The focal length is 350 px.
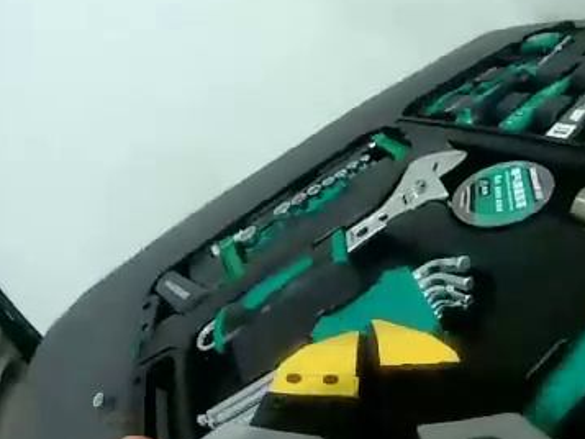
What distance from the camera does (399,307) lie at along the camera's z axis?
5.09 inches

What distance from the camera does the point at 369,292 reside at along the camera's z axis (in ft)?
0.477

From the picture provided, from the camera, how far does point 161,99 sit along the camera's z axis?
509 millimetres

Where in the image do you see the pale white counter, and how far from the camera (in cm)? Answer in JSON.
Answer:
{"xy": [251, 7], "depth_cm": 50.3}

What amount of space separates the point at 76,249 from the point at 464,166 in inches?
23.86

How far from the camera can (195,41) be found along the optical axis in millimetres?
496

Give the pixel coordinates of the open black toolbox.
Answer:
(87,351)

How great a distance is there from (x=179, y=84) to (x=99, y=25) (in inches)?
7.17

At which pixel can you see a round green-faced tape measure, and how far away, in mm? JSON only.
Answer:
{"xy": [502, 192], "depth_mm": 142}

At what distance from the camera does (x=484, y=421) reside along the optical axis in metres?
0.058

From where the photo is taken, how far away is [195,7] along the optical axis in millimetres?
476

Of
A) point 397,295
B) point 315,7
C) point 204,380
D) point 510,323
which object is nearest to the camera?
point 510,323

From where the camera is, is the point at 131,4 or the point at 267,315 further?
the point at 131,4

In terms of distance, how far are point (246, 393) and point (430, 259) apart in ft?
0.323

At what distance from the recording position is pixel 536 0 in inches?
25.93

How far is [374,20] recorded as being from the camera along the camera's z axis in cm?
57.0

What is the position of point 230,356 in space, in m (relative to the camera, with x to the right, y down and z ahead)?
(-0.033, 0.067, 0.162)

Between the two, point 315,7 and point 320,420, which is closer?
point 320,420

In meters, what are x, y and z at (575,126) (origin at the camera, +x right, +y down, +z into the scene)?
(0.160, -0.051, 0.145)

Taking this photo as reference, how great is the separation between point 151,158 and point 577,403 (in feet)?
1.912

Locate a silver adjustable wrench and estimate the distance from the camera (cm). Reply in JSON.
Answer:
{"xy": [407, 195], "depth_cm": 19.0}
